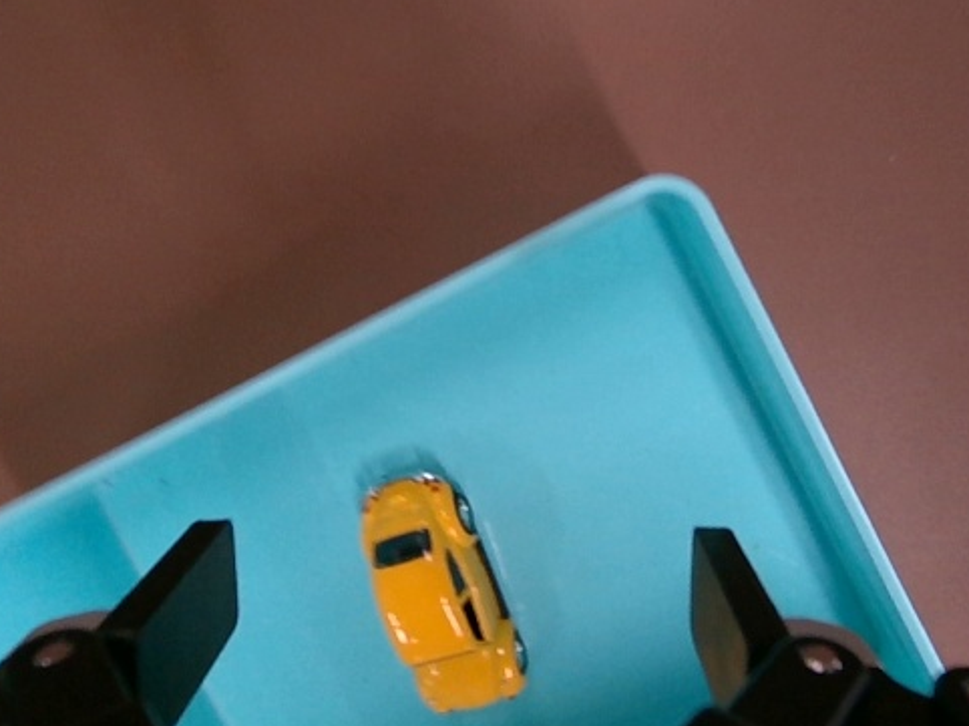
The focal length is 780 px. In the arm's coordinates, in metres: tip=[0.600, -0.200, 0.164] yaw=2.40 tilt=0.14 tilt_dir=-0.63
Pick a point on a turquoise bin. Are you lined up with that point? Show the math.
Turquoise bin: pixel (600, 379)
Spot straight below the gripper: (547, 350)
Error right in the picture ~ 0.022 m
Error up in the picture ~ -0.012 m
Picture right, in the arm's axes = (cos(yaw), sin(yaw)) = (cos(2.40), sin(2.40)) = (-0.737, 0.675)
Picture up, in the arm's axes = (-sin(yaw), cos(yaw)) = (-0.675, -0.737)
Move = error right * picture right + error up * picture up = 0.022 * (-0.737, 0.675) + (-0.012) * (-0.675, -0.737) = (-0.008, 0.024) m
Goal = tip + move = (0.600, -0.200) + (-0.008, 0.024) = (0.592, -0.176) m
Distance to move = sqrt((-0.008)**2 + 0.024**2) = 0.025 m
Lined up (within 0.02 m)? 0.025 >= 0.02, so no
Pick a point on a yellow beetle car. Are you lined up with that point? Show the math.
Yellow beetle car: pixel (443, 608)
Spot straight below the gripper: (547, 350)
Error right in the picture ~ -0.039 m
Error up in the picture ~ -0.097 m
Picture right, in the arm's axes = (cos(yaw), sin(yaw)) = (cos(2.40), sin(2.40)) = (-0.737, 0.675)
Picture up, in the arm's axes = (-sin(yaw), cos(yaw)) = (-0.675, -0.737)
Move = error right * picture right + error up * picture up = -0.039 * (-0.737, 0.675) + (-0.097) * (-0.675, -0.737) = (0.094, 0.045) m
Goal = tip + move = (0.600, -0.200) + (0.094, 0.045) = (0.694, -0.155) m
Distance to move = sqrt(0.094**2 + 0.045**2) = 0.104 m
Lined up (within 0.02 m)? 0.104 >= 0.02, so no
